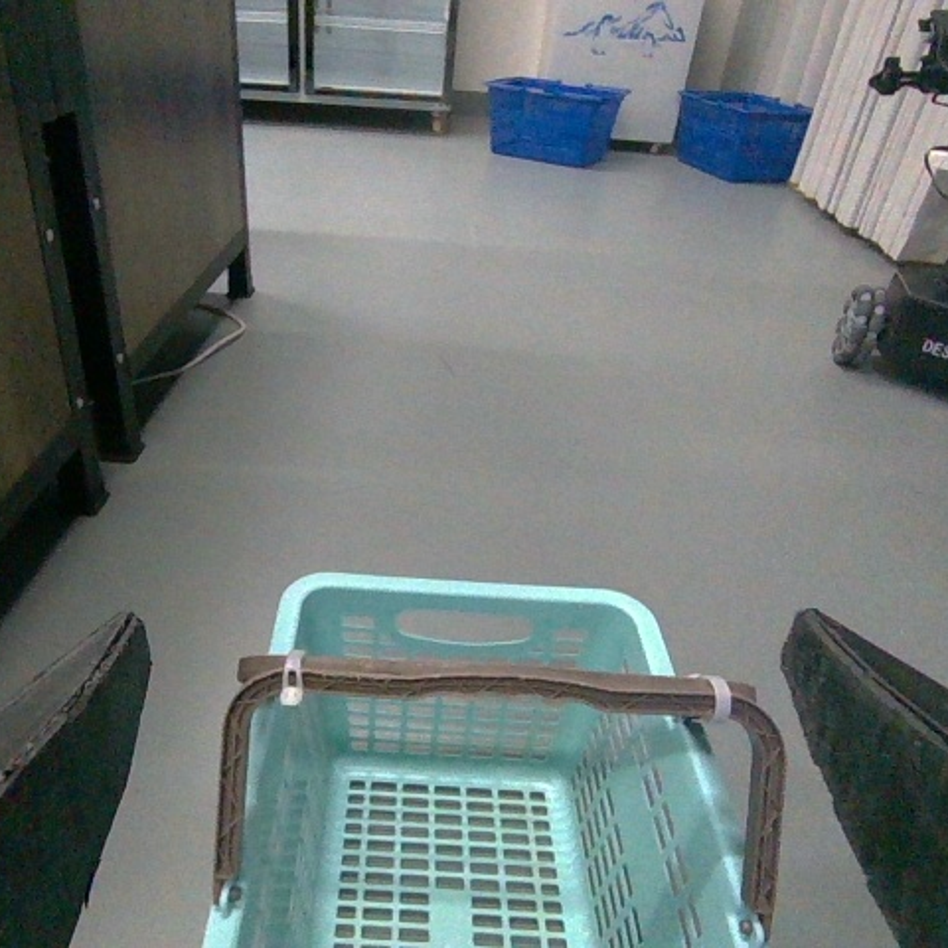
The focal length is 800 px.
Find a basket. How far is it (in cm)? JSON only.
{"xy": [435, 798], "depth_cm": 67.4}
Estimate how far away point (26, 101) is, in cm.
79.4
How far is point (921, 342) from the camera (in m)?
1.378
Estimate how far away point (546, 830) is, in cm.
65.6
